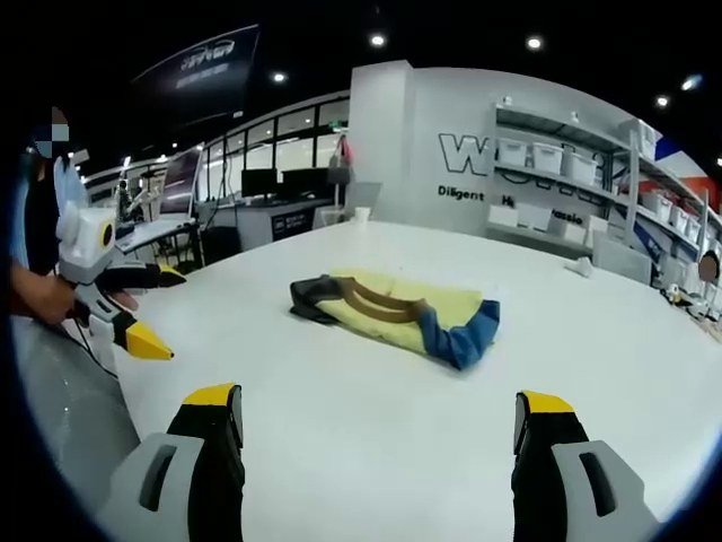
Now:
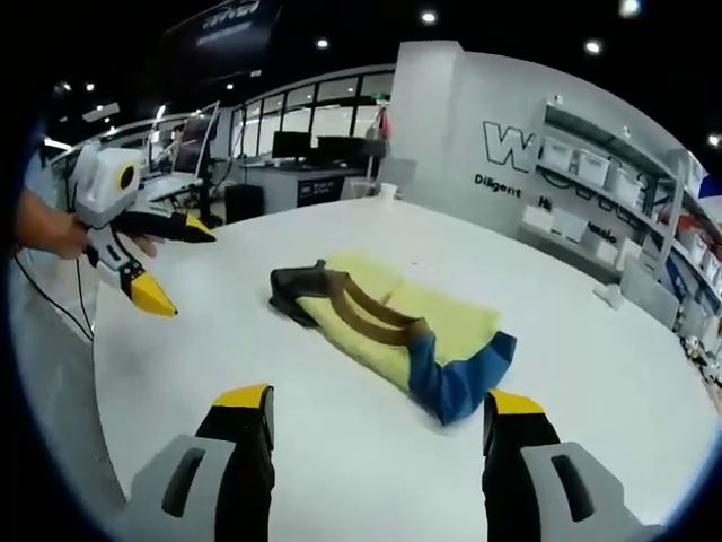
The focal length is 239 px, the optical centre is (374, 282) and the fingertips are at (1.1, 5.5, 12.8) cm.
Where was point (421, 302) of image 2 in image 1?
[416, 291]
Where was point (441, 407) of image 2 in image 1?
[455, 357]
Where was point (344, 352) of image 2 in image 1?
[365, 336]
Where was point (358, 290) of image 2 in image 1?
[365, 289]
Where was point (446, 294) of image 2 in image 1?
[434, 283]
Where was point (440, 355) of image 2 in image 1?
[443, 323]
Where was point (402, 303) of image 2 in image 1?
[402, 292]
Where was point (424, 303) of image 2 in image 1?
[420, 290]
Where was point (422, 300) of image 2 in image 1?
[417, 290]
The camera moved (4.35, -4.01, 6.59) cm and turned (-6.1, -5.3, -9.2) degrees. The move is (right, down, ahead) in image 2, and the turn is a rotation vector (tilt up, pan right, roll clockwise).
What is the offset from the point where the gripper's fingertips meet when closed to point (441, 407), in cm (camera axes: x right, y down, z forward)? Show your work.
Match in image 1: (455, 357)
Lens distortion: too large to triangulate
Depth: about 19.1 cm
Right of the camera: about 6.1 cm
Down from the camera: about 11.3 cm
From the fingertips = (right, down, depth) - fingertips = (6.1, 11.3, 19.1) - (1.1, 5.5, 12.8) = (5.0, 5.8, 6.3) cm
If I closed now, would that point be between the fingertips? no
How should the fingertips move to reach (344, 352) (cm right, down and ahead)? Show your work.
Match in image 1: (365, 336)
Lens distortion: small
With the camera's turn undone = (365, 336) rotated by (6.1, 5.3, 9.2) degrees = (381, 310)
Disparity in y = 310 - 352 = -42 px
Pixels from centre = 310 - 282 = 28 px
Depth = (focal length * move down - pixels from centre * move ahead) / disparity = (239 * (-4.01) - 28 * 6.59) / (-42) = (-958.39 - 184.52) / (-42) = -1142.91 / (-42) = 27.2 cm
Right of the camera: about -3.5 cm
Down from the camera: about 8.2 cm
From the fingertips = (right, down, depth) - fingertips = (-3.5, 8.2, 27.2) - (1.1, 5.5, 12.8) = (-4.6, 2.7, 14.4) cm
If I closed now, would that point be between the fingertips? no
